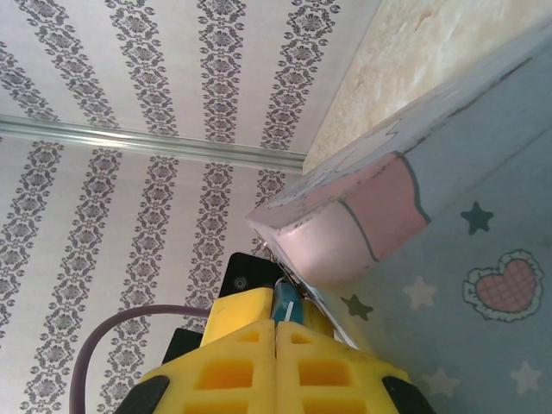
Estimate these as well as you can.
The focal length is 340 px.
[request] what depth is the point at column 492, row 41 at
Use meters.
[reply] 0.216
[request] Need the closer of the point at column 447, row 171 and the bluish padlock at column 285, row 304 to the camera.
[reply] point at column 447, row 171
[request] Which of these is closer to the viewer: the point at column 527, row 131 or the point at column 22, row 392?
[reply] point at column 527, row 131
